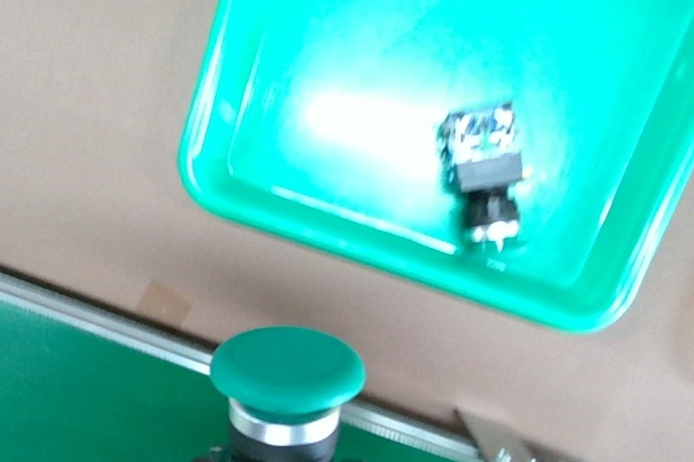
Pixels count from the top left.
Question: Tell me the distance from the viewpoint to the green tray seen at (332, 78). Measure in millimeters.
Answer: ~283 mm

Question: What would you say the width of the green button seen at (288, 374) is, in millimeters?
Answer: ~42 mm

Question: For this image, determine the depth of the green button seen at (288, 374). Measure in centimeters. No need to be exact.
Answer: ~14 cm

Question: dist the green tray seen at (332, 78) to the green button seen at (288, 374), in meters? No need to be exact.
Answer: ~0.20 m

